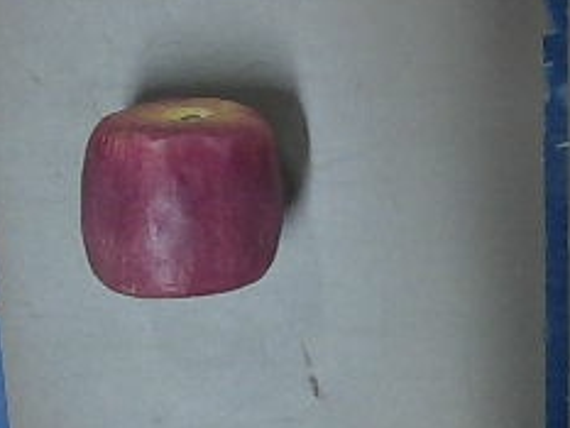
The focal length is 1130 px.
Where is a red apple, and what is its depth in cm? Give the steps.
Pixel: (182, 174)
Opposite edges: (81, 198), (282, 198)
Size in the image = 282 - 81 = 201 px
Real size: about 7.2 cm
Distance from the camera = focal length * real size / size in the image = 1130 * 7.2 / 201 = 40.5 cm
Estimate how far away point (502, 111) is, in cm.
45.2
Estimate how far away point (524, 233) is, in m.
0.464
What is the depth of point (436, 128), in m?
0.455
